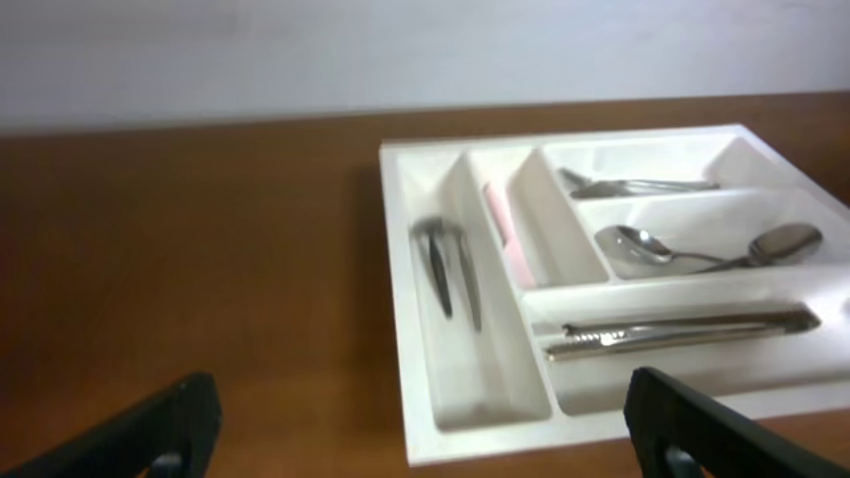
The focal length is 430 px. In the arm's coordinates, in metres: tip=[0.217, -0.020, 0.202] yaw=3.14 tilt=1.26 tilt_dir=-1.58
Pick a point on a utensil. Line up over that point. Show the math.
Utensil: pixel (600, 339)
Where the gripper would land: below the image
Gap right in the image ≈ 0.143 m
Gap up in the image ≈ 0.146 m
Image right, in the arm's axes = (cos(yaw), sin(yaw)) = (cos(3.14), sin(3.14)) = (-1.000, 0.002)
Image up, in the arm's axes = (-sin(yaw), cos(yaw)) = (-0.002, -1.000)
Move = gap right · image right + gap up · image up = 0.143 · (-1.000, 0.002) + 0.146 · (-0.002, -1.000) = (-0.143, -0.146) m
New position = tip + move = (0.217, -0.020) + (-0.143, -0.146) = (0.074, -0.166) m
Distance to move = √((-0.143)² + (-0.146)²) = 0.204 m
Lined up to begin with (within 0.02 m)? 0.204 ≥ 0.02, so no
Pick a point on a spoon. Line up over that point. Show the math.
Spoon: pixel (644, 246)
Where the gripper would land: below the image
Gap right in the image ≈ 0.214 m
Gap up in the image ≈ 0.249 m
Image right, in the arm's axes = (cos(yaw), sin(yaw)) = (cos(3.14), sin(3.14)) = (-1.000, 0.002)
Image up, in the arm's axes = (-sin(yaw), cos(yaw)) = (-0.002, -1.000)
Move = gap right · image right + gap up · image up = 0.214 · (-1.000, 0.002) + 0.249 · (-0.002, -1.000) = (-0.214, -0.249) m
New position = tip + move = (0.217, -0.020) + (-0.214, -0.249) = (0.003, -0.269) m
Distance to move = √((-0.214)² + (-0.249)²) = 0.328 m
Lined up to begin with (within 0.02 m)? 0.328 ≥ 0.02, so no
